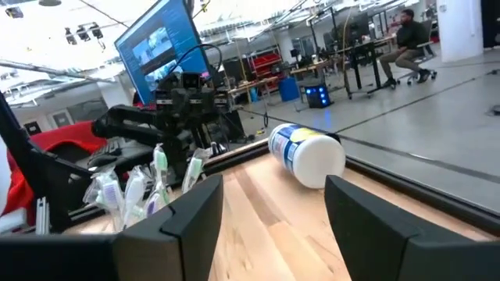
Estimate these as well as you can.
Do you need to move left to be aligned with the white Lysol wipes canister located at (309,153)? no
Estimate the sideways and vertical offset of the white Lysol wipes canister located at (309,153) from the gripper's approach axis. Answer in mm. Shift 102 millimeters right and 136 millimeters down.
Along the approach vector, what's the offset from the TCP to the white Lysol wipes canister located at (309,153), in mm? About 353 millimeters along the axis.
